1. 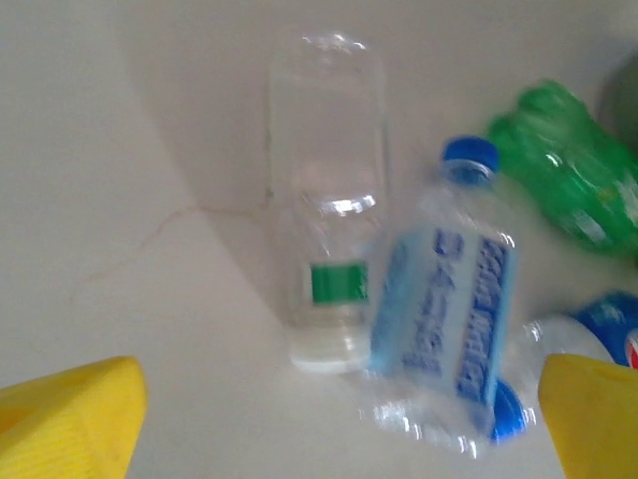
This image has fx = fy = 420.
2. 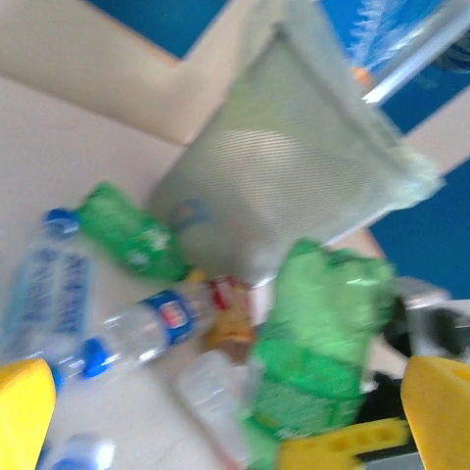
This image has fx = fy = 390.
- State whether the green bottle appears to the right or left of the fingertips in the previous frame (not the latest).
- right
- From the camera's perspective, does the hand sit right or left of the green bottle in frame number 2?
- right
